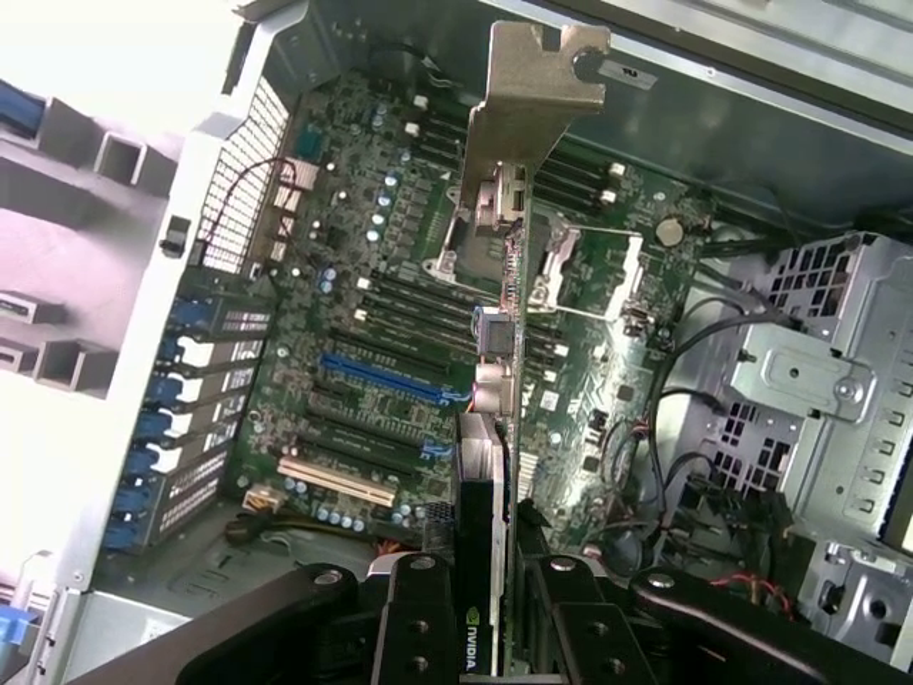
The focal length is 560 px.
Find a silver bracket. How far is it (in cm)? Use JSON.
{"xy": [788, 370], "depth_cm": 33.9}
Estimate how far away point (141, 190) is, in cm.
41.7
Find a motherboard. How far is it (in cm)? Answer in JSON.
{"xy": [365, 374], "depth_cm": 40.9}
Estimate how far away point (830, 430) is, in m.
0.342
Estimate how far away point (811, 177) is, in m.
0.340
